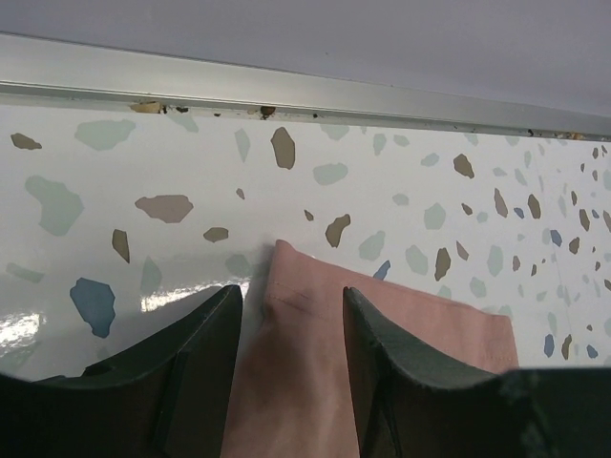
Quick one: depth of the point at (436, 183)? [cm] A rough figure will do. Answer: 22
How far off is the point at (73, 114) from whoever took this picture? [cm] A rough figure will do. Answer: 14
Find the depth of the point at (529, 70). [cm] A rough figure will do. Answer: 27
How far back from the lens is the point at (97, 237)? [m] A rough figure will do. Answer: 0.13
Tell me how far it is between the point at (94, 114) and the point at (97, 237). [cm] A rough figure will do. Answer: 5
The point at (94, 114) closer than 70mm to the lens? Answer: No.
